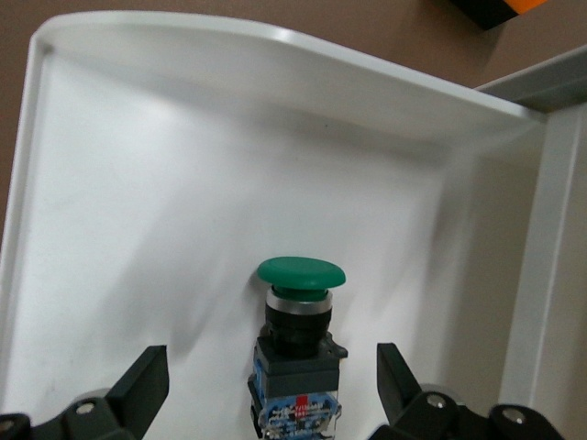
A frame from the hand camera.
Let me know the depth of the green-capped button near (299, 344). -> about 0.157 m
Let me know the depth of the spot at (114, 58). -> about 0.144 m
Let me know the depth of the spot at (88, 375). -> about 0.157 m
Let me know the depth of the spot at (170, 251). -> about 0.164 m
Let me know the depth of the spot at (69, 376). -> about 0.154 m
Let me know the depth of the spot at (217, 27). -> about 0.108 m
